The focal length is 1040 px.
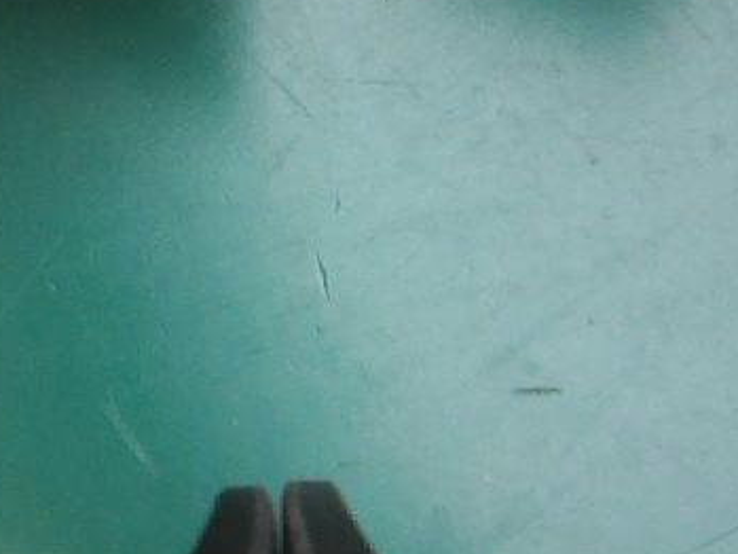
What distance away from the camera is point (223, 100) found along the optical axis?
0.805 feet

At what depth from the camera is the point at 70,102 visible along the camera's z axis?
246 millimetres

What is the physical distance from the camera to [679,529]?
8.61 inches

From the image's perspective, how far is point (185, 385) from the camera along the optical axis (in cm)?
22.8

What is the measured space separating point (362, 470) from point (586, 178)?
8.1cm

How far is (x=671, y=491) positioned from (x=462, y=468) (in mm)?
42

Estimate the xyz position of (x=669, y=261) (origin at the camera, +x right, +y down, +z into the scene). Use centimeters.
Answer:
(6.4, -0.3, 23.3)

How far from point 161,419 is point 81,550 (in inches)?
1.28

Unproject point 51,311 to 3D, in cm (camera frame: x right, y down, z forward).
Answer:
(-7.2, 0.8, 23.3)

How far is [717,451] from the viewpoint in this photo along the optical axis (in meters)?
0.22

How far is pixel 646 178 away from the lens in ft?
0.78

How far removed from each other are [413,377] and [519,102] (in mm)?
68

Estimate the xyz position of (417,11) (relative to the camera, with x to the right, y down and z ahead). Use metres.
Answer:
(0.011, -0.063, 0.250)

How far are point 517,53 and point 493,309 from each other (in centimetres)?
6.1

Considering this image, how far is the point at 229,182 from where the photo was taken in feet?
0.79

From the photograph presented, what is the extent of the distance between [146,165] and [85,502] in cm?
7.8

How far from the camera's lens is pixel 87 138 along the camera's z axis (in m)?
0.24

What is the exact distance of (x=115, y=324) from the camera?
232 millimetres
